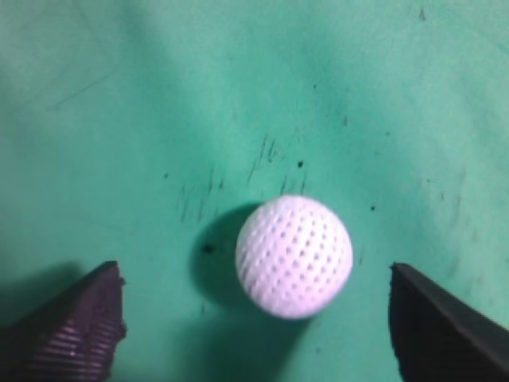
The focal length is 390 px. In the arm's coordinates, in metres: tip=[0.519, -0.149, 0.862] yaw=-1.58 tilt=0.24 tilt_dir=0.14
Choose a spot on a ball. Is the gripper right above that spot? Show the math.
Ball: pixel (294, 254)
Going straight down, the gripper lands at: (253, 239)
Offset right in the image: about 0.014 m
Offset up in the image: about -0.004 m
Image right, in the arm's axes = (cos(yaw), sin(yaw)) = (cos(-1.58), sin(-1.58)) = (-0.009, -1.000)
Image up, in the arm's axes = (-sin(yaw), cos(yaw)) = (1.000, -0.009)
Move = offset right * image right + offset up * image up = 0.014 * (-0.009, -1.000) + (-0.004) * (1.000, -0.009) = (-0.004, -0.014) m
New position = tip + move = (0.519, -0.149) + (-0.004, -0.014) = (0.515, -0.163) m
Length of the move = sqrt((-0.004)^2 + (-0.014)^2) = 0.015 m
Lined up (within 0.02 m)? 0.015 < 0.02, so yes
